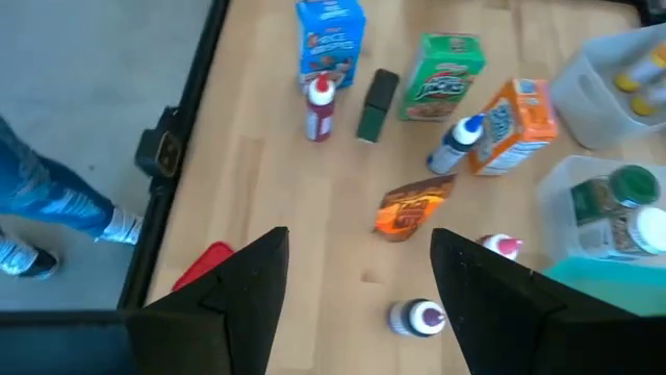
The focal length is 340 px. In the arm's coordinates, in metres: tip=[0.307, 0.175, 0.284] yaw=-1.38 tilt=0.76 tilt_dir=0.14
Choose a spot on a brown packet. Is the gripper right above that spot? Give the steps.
Brown packet: at (410, 202)
Where the gripper would land: (327, 302)
Offset right in the picture ≈ 0.081 m
Offset up in the picture ≈ 0.092 m
Picture right, in the arm's axes = (cos(yaw), sin(yaw)) = (cos(-1.38), sin(-1.38)) = (0.190, -0.982)
Picture up, in the arm's axes = (-sin(yaw), cos(yaw)) = (0.982, 0.190)
Move = offset right · picture right + offset up · picture up = 0.081 · (0.190, -0.982) + 0.092 · (0.982, 0.190) = (0.106, -0.062) m
Goal = tip + move = (0.307, 0.175) + (0.106, -0.062) = (0.413, 0.113) m
Length of the move = √(0.106² + (-0.062)²) = 0.123 m
Lined up (within 0.02 m)? 0.123 ≥ 0.02, so no
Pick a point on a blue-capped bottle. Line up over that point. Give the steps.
Blue-capped bottle: at (461, 136)
Where the gripper would land: (327, 302)
Offset right in the picture ≈ 0.145 m
Offset up in the picture ≈ 0.171 m
Picture right, in the arm's axes = (cos(yaw), sin(yaw)) = (cos(-1.38), sin(-1.38)) = (0.190, -0.982)
Picture up, in the arm's axes = (-sin(yaw), cos(yaw)) = (0.982, 0.190)
Move = offset right · picture right + offset up · picture up = 0.145 · (0.190, -0.982) + 0.171 · (0.982, 0.190) = (0.195, -0.110) m
Goal = tip + move = (0.307, 0.175) + (0.195, -0.110) = (0.502, 0.065) m
Length of the move = √(0.195² + (-0.110)²) = 0.224 m
Already lined up (within 0.02 m)? 0.224 ≥ 0.02, so no
